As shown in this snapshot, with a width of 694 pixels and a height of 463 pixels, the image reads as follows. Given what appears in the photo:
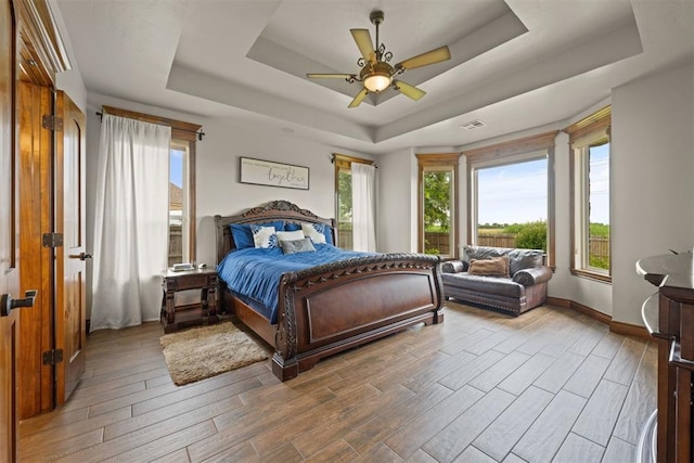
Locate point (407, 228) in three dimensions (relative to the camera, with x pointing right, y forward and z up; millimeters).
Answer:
(1192, 5766, 64)

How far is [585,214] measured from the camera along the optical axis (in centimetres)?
415

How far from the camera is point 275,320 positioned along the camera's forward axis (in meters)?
2.44

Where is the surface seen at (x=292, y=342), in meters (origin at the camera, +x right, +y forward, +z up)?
(-0.43, 2.31, -0.88)

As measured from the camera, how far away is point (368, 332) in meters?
2.86

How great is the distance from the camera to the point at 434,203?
5.88 m

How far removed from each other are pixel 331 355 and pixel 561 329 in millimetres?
2724

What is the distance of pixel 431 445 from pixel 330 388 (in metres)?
0.80

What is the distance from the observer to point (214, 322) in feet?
11.8

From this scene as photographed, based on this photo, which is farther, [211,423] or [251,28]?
[251,28]

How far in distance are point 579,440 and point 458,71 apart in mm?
3527

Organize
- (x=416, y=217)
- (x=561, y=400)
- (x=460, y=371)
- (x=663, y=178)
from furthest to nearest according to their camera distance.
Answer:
1. (x=416, y=217)
2. (x=663, y=178)
3. (x=460, y=371)
4. (x=561, y=400)

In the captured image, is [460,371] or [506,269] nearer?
[460,371]

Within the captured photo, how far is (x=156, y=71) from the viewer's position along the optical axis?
294 centimetres

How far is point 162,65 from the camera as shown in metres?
2.85

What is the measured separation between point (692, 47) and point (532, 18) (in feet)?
4.43

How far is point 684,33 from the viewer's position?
232cm

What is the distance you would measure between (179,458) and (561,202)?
524 centimetres

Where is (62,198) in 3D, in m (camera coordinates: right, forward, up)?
(-1.86, 1.91, 0.21)

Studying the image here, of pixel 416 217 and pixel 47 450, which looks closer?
pixel 47 450

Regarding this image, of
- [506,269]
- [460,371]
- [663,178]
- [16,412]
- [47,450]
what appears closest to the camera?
[16,412]

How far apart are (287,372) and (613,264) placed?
12.3 ft

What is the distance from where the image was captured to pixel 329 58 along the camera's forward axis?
11.6 ft
